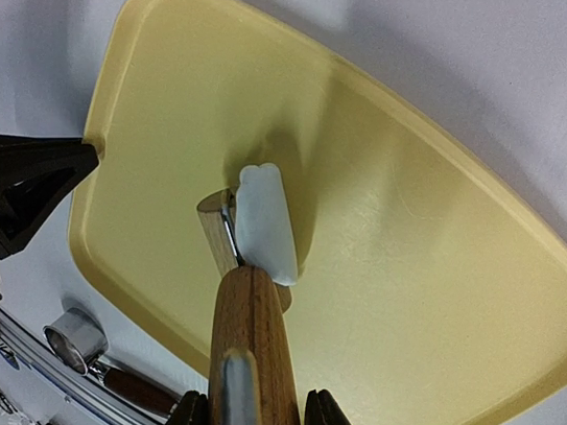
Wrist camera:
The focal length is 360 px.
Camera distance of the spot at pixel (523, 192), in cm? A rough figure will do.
13
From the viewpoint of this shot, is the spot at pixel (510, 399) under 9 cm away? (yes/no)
no
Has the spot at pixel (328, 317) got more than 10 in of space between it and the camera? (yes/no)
no
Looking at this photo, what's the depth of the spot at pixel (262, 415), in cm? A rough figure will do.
7
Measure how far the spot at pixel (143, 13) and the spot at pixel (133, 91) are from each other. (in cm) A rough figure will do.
4
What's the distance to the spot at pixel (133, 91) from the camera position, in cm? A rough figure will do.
18
